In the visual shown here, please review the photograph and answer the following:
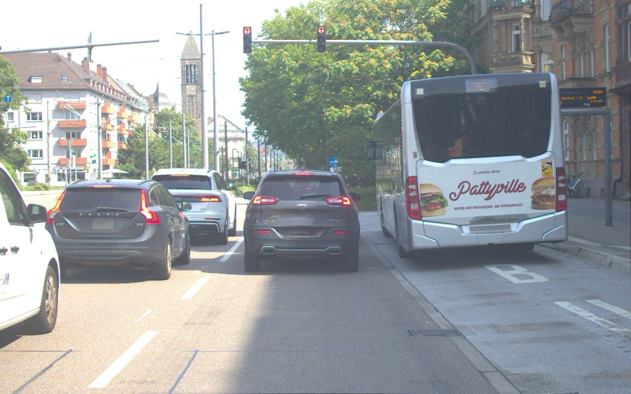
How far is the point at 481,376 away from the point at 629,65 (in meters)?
34.8

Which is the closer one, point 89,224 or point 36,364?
point 36,364

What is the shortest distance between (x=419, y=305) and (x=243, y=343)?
360cm

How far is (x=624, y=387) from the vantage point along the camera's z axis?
798 centimetres

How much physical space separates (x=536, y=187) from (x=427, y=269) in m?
2.25

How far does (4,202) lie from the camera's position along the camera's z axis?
9.29 meters

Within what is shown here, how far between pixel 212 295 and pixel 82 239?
95.9 inches

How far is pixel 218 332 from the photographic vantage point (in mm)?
11217

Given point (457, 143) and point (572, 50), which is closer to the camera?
point (457, 143)

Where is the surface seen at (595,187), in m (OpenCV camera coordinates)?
(12.52, -0.23, 49.99)

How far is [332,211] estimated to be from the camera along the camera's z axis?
17.3 meters

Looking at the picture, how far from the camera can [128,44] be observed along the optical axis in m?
34.4

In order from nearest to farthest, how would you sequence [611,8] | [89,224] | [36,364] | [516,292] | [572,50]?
[36,364] → [516,292] → [89,224] → [611,8] → [572,50]

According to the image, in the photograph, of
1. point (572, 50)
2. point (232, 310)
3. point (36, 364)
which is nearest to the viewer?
point (36, 364)

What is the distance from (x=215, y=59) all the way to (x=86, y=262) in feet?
128

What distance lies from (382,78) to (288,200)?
5883cm

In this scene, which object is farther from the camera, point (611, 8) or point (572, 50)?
point (572, 50)

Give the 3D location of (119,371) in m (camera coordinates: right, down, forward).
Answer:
(-1.54, 1.41, 8.96)

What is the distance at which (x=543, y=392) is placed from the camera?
7968 mm

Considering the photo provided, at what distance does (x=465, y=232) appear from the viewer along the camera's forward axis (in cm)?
1745

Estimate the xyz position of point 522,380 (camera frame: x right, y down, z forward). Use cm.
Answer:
(157, 140, 848)

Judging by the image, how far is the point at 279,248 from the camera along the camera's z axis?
1729cm

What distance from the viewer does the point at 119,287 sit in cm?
1548
